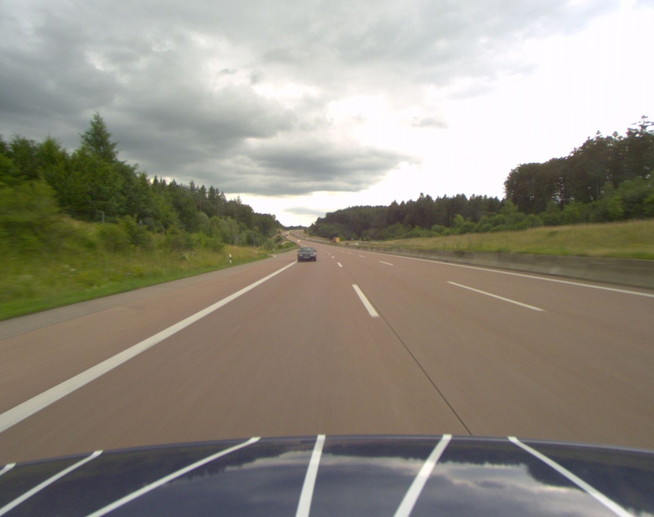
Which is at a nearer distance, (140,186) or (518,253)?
(518,253)

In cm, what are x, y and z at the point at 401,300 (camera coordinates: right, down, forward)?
(211, 118, 1064)

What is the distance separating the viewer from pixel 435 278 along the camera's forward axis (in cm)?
1650

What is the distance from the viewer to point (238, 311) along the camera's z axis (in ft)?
31.7

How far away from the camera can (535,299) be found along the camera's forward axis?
33.5 feet

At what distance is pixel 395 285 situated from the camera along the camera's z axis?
14.1 meters

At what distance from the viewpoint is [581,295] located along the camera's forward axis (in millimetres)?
10745

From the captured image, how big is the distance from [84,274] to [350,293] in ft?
39.1

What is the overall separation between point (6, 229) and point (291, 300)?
43.4 feet

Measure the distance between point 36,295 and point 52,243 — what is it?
5981 millimetres

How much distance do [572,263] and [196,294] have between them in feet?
46.1

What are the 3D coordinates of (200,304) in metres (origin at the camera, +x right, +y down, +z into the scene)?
(-3.66, 1.34, 10.79)

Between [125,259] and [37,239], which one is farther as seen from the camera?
[125,259]

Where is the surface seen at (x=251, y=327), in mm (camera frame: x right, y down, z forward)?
(-1549, 1411, 7643)

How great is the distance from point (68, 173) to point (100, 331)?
31501 millimetres

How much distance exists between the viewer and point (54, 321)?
349 inches

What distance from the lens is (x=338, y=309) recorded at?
944 centimetres

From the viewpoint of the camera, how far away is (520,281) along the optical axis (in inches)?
568

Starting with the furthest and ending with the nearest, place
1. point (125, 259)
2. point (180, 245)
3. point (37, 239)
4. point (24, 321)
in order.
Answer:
1. point (180, 245)
2. point (125, 259)
3. point (37, 239)
4. point (24, 321)

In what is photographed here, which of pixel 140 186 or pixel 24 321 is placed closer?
pixel 24 321

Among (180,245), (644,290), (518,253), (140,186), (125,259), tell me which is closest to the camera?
(644,290)

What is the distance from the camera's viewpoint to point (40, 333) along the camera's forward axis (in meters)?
7.69

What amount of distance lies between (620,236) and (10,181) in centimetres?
6001
